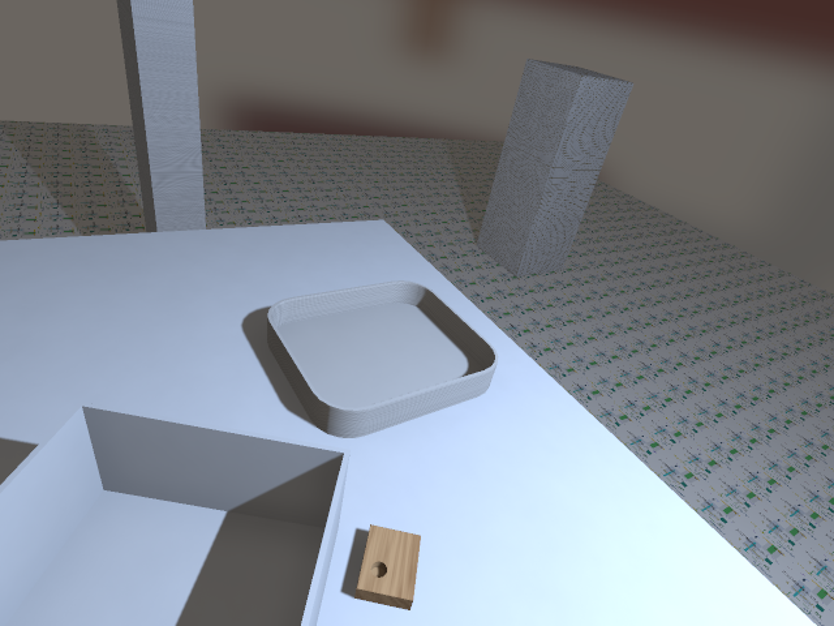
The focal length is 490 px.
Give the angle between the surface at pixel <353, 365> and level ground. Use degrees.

0

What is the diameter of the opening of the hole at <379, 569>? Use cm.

1.5

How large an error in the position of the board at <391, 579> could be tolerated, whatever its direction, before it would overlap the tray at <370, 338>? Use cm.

12.4

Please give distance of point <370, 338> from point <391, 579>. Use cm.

37.6

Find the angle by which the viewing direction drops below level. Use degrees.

32

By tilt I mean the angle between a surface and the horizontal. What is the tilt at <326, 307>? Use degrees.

90

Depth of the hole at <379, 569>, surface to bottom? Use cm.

0.9

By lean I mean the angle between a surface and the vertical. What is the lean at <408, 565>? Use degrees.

90

